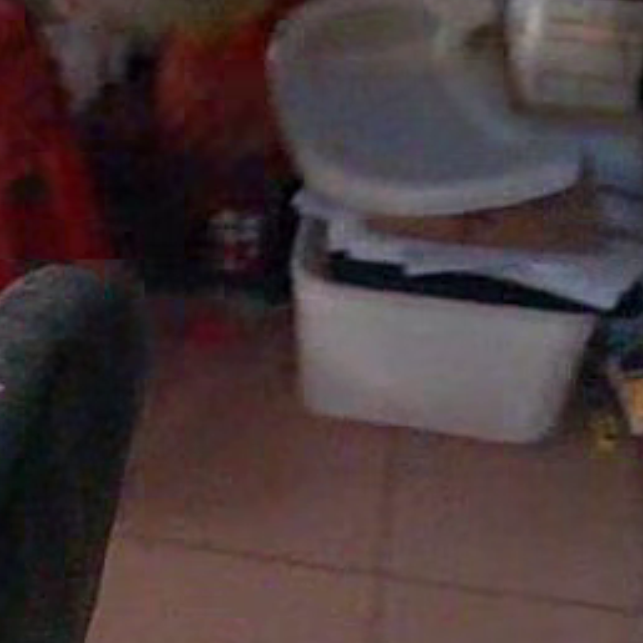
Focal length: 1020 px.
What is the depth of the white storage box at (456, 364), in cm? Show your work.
Physical size ≈ 28.1 cm
Opposite edges: (296, 311), (563, 400)
Size in the image = √((563 - 296)² + (400 - 311)²) = 281 px
Distance = focal length × physical size / size in the image = 1020 × 28.1 / 281 = 102.0 cm
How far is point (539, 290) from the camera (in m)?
0.933
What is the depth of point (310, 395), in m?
1.064
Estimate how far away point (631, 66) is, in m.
1.056
